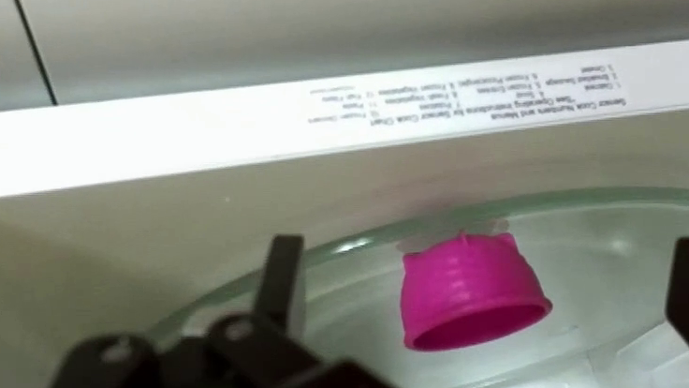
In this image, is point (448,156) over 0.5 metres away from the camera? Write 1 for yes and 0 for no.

0

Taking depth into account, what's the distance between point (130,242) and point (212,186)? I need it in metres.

0.048

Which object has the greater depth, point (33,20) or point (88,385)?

point (33,20)

